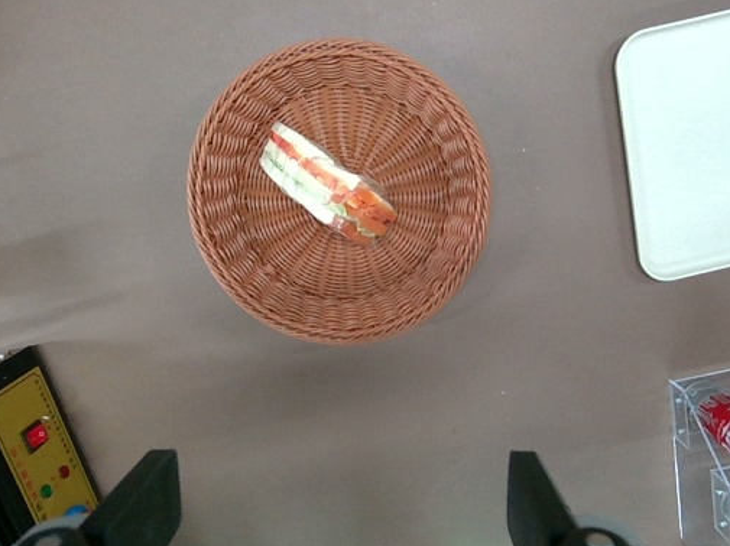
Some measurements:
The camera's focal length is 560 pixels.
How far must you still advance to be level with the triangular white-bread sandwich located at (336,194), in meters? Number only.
0.329
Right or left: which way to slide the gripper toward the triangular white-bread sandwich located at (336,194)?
left
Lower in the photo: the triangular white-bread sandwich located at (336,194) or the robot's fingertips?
the robot's fingertips
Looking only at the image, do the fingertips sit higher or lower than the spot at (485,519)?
higher
